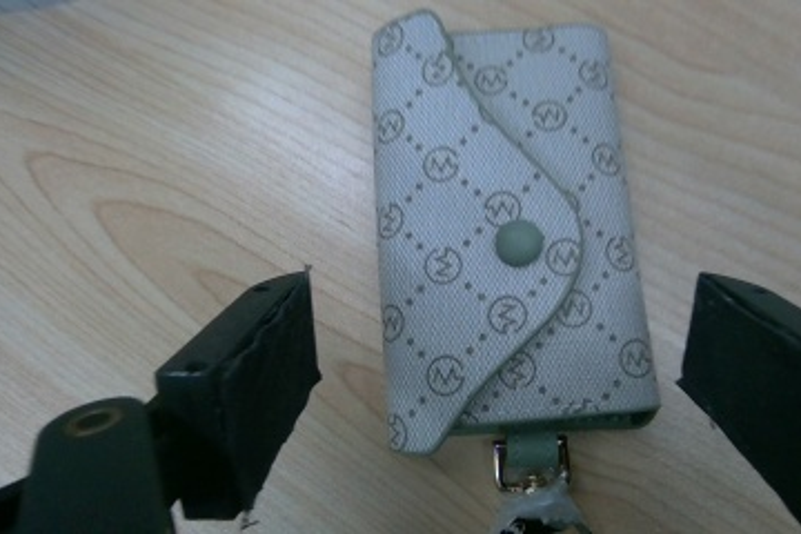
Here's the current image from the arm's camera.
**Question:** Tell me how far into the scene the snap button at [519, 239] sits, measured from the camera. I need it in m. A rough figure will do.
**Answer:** About 0.11m.

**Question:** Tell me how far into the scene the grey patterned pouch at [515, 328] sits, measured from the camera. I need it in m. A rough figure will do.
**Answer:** About 0.11m.

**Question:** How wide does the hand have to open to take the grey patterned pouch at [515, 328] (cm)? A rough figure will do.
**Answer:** I'd put it at 6cm.

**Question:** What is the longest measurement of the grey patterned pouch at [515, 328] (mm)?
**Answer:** It's about 100mm long.

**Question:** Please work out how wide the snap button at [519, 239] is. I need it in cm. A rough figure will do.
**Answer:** Somewhere near 1cm.

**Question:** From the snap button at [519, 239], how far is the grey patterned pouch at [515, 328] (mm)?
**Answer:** Straight line: 20mm.

